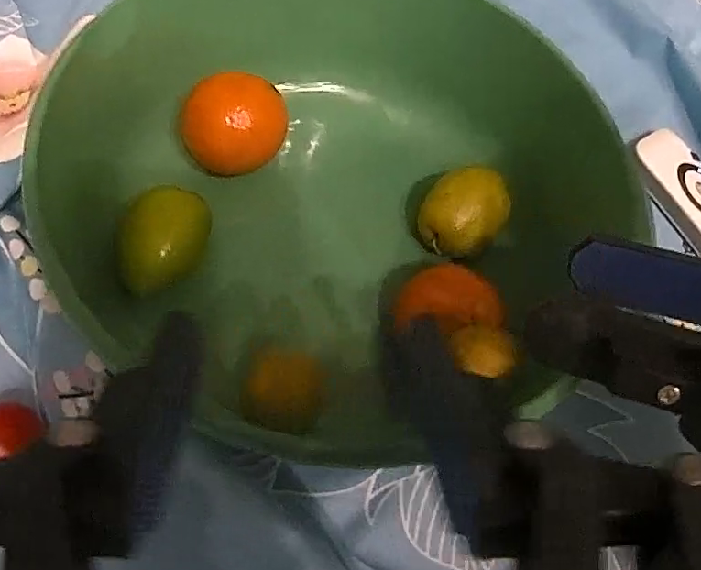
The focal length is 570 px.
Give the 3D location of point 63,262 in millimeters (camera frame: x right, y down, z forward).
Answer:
(-77, -4, 137)

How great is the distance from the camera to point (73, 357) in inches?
6.53

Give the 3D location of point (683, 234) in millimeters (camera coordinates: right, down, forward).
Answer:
(196, -22, 288)

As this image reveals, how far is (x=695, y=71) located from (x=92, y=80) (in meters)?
0.395

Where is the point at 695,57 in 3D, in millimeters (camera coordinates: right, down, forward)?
(295, -174, 378)

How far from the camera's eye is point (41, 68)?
0.228 meters

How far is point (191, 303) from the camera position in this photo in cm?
20.9

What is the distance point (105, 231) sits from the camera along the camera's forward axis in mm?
187

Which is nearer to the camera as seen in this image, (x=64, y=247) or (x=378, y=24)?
(x=64, y=247)

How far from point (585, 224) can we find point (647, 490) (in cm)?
15.4

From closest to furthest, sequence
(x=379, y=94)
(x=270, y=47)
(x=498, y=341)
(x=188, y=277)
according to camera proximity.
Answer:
1. (x=498, y=341)
2. (x=188, y=277)
3. (x=270, y=47)
4. (x=379, y=94)

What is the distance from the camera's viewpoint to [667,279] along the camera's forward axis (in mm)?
141

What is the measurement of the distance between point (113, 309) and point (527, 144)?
187 millimetres

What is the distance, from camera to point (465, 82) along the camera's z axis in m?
0.254

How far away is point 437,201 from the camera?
22.6 cm

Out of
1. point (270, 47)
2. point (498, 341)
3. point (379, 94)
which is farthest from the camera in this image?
point (379, 94)

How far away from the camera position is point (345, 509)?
0.189 meters

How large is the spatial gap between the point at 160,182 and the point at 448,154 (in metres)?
0.136

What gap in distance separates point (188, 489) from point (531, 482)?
0.116 m

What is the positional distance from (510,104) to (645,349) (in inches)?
6.50

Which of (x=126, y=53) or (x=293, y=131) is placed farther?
(x=293, y=131)

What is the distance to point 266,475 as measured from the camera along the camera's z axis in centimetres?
18.7

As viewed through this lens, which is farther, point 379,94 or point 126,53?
point 379,94
